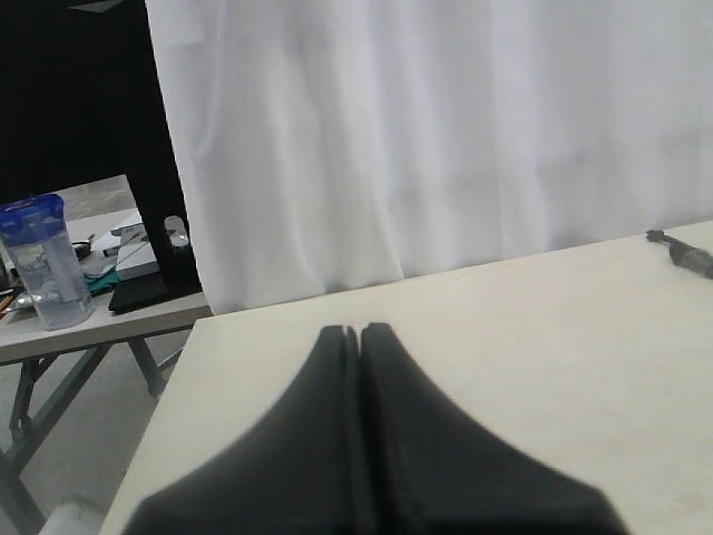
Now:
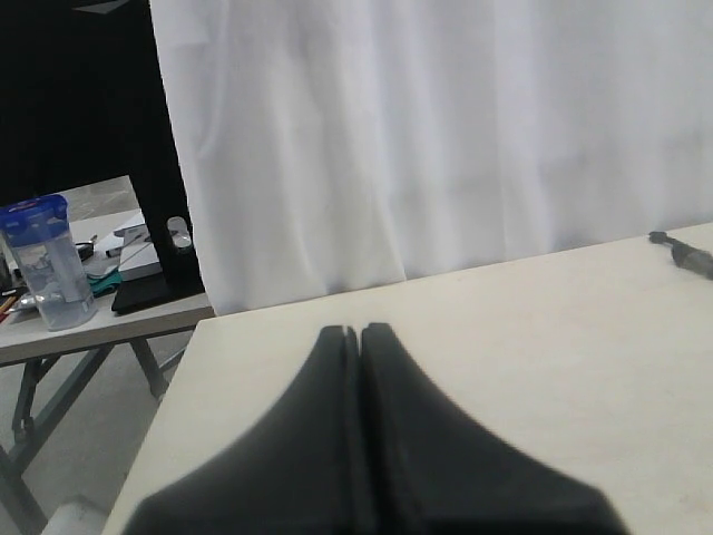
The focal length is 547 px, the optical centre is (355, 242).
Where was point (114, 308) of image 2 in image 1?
[111, 307]
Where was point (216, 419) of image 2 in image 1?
[213, 419]
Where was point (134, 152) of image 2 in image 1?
[131, 151]
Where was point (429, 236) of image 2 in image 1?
[427, 235]
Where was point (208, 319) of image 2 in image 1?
[206, 318]
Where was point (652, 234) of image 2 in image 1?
[649, 233]
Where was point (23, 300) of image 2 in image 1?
[20, 299]
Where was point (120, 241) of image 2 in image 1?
[118, 240]
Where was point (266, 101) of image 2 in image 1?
[263, 100]
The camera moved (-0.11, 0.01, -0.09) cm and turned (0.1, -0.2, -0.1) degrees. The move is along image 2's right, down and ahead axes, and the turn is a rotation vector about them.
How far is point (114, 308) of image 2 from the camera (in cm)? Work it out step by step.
In image 1: (111, 307)
Lens distortion: small
With the camera's turn undone = (111, 307) rotated by (-0.1, 0.2, 0.1) degrees = (113, 307)
Disparity in x = 113 − 114 = -1 px, too small to triangulate
Depth ≈ 76.8 cm
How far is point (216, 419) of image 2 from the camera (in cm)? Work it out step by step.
In image 1: (213, 419)
Lens distortion: small
With the camera's turn undone = (213, 419) rotated by (-0.1, 0.2, 0.1) degrees = (215, 420)
Disparity in x = 215 − 216 = -1 px, too small to triangulate
Depth ≈ 52.2 cm
